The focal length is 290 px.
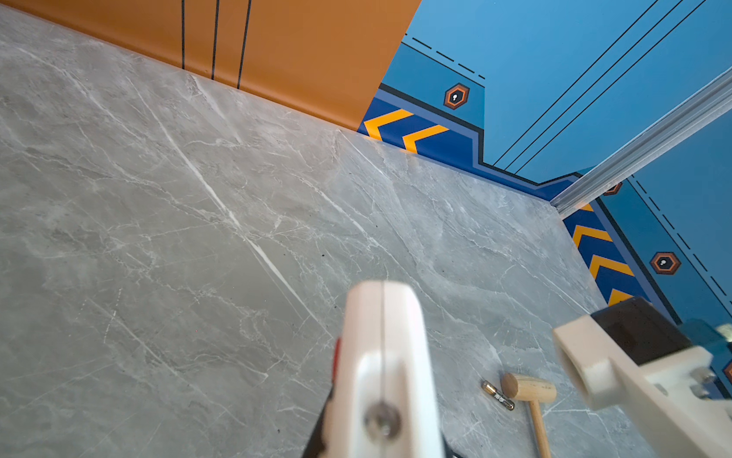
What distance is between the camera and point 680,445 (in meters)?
0.104

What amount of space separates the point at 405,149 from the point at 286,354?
1.422 feet

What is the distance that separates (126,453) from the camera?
8.01 inches

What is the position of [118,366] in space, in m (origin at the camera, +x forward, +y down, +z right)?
(0.224, 0.095, -0.182)

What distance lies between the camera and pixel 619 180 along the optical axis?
0.660m

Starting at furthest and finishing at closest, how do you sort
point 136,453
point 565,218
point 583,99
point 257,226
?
point 565,218 > point 583,99 > point 257,226 > point 136,453

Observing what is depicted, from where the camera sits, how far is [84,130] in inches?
12.02

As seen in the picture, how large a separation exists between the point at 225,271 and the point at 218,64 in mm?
308

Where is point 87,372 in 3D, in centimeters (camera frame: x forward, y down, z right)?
(21.6, 9.5, -19.7)

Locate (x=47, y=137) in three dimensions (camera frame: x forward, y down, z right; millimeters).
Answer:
(286, -80, -297)

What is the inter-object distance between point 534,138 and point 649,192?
11.11 inches

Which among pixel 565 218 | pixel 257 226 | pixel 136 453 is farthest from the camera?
pixel 565 218

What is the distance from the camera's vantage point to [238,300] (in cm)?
28.5

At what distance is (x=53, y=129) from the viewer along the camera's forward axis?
293 mm

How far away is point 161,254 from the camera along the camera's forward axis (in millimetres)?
277

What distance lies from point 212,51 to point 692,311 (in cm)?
91.6

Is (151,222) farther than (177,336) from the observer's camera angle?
Yes

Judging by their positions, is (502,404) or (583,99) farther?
(583,99)

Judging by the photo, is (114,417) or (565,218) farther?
(565,218)

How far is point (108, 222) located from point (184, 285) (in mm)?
85

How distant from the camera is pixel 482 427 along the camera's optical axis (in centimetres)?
32.5

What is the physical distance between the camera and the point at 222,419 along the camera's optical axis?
234 millimetres

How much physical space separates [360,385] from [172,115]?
1.336ft
